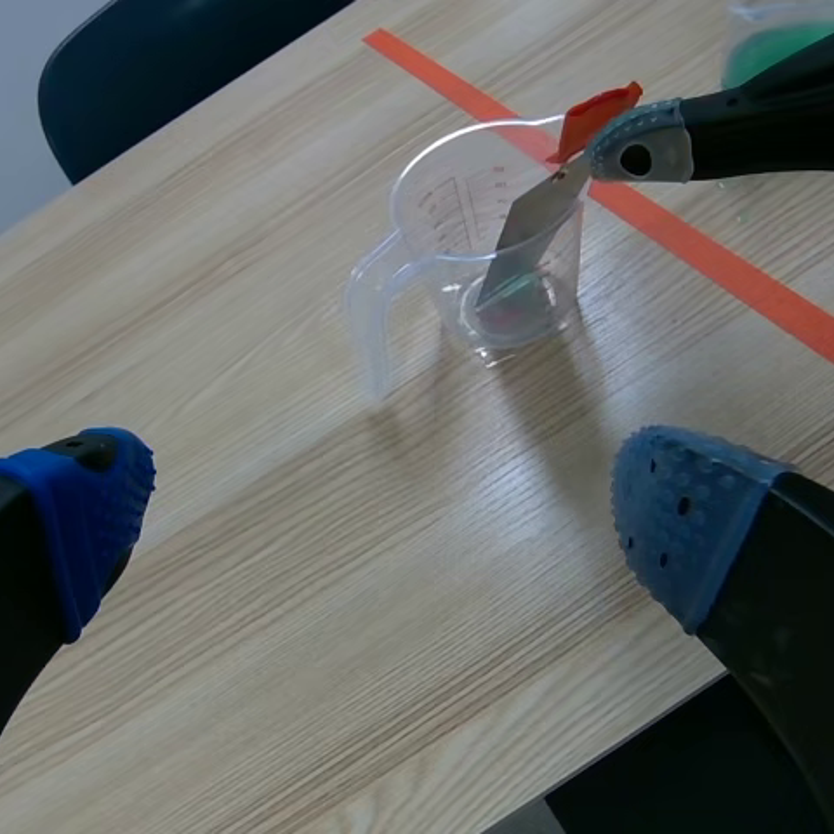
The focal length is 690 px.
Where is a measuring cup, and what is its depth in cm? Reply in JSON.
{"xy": [452, 198], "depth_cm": 36.6}
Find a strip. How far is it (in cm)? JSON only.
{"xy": [742, 278], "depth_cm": 34.3}
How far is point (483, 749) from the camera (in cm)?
27.8
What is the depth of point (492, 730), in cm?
28.1
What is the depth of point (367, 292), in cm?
32.8
